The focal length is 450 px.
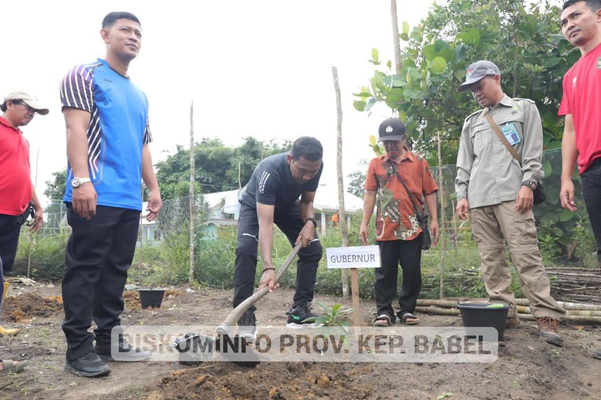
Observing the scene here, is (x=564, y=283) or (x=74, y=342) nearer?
(x=74, y=342)

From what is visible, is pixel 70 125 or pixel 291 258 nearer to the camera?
pixel 70 125

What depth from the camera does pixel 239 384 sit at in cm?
221

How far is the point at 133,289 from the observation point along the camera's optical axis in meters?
6.94

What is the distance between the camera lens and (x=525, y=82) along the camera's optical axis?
186 inches

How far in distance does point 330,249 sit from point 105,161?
154cm

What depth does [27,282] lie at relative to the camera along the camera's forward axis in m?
7.62

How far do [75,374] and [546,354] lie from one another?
284cm

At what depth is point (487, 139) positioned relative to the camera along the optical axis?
132 inches

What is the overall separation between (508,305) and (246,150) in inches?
1256

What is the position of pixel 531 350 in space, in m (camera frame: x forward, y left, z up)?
(2.72, -1.41, -0.91)

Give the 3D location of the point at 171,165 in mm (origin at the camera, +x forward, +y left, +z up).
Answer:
(34576, 9937, 2621)

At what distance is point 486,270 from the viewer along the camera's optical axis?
3.33 meters

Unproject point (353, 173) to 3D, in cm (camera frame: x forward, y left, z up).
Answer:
(3929, -467, 233)

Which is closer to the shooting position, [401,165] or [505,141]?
[505,141]

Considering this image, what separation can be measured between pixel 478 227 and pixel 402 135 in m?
0.95

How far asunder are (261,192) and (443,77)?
105 inches

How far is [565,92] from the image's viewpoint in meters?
3.10

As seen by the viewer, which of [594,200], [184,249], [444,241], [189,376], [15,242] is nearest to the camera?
[189,376]

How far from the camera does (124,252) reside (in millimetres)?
2931

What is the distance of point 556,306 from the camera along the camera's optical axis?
3007mm

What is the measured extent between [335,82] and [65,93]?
3.54 m

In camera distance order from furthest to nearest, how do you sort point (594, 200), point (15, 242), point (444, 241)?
point (444, 241) > point (15, 242) > point (594, 200)
